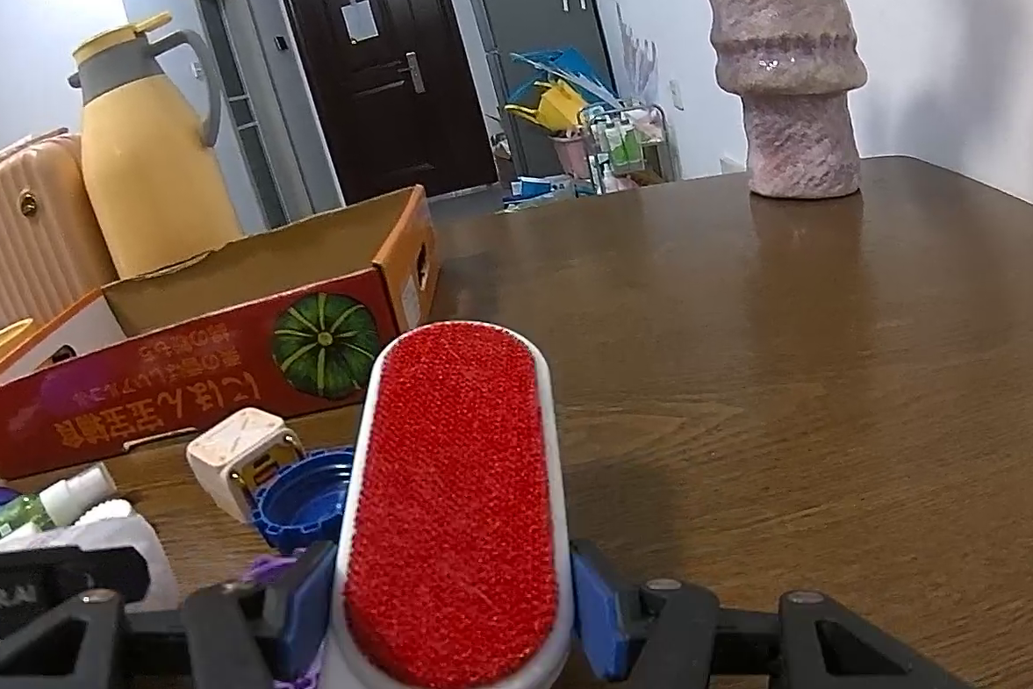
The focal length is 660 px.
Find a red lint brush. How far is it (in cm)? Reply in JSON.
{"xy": [452, 585], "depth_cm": 12.2}
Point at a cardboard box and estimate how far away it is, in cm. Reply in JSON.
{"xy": [282, 319], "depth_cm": 32.2}
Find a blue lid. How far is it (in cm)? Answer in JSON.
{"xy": [291, 529], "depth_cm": 22.6}
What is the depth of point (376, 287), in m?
0.31
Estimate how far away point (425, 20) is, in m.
4.06
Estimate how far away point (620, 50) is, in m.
2.30
